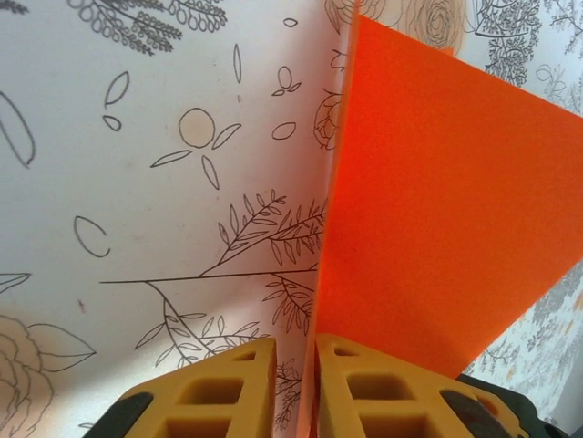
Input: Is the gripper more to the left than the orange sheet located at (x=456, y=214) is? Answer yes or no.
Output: yes
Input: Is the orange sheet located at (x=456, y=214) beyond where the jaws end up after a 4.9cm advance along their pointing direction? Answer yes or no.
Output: no
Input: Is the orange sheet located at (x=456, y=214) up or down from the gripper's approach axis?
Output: up
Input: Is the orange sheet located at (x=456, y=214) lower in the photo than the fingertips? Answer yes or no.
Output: no
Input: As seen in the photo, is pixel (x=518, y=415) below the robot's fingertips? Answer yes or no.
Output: yes
